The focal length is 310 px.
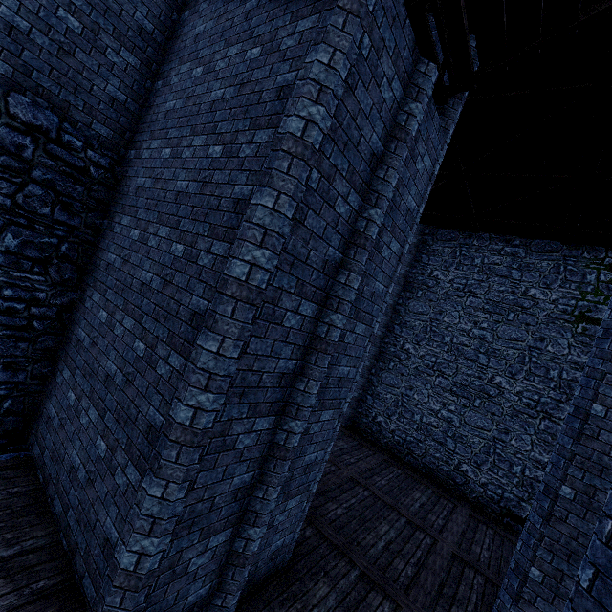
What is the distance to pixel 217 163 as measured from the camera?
14.0ft

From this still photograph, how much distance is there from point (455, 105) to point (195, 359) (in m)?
5.93

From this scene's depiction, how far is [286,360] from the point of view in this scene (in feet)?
12.2

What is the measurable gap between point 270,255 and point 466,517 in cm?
1106

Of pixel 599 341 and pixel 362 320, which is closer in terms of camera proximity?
pixel 362 320

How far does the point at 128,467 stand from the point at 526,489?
1215cm

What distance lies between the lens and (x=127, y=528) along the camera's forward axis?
3018mm

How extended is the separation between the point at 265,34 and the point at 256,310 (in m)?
4.04

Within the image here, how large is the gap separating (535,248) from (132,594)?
14306 mm

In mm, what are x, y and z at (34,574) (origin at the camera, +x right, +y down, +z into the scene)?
(-3426, 3390, 3867)

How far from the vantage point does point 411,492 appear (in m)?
9.91

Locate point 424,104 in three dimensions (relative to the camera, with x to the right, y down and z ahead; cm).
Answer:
(160, -272, 413)

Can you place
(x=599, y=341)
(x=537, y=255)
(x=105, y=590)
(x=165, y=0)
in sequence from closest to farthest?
(x=105, y=590)
(x=599, y=341)
(x=165, y=0)
(x=537, y=255)

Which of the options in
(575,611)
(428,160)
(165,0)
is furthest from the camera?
(165,0)

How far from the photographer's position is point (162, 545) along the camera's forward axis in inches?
120

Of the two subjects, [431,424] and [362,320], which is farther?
[431,424]

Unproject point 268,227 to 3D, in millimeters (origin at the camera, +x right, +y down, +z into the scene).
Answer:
(-367, -767, 2977)

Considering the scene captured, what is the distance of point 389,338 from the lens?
1392 centimetres

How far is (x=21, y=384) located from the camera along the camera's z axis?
572cm

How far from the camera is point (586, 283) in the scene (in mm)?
10461

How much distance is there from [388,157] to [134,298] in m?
4.25

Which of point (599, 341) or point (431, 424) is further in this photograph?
point (431, 424)

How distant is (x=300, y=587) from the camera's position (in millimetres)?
5082
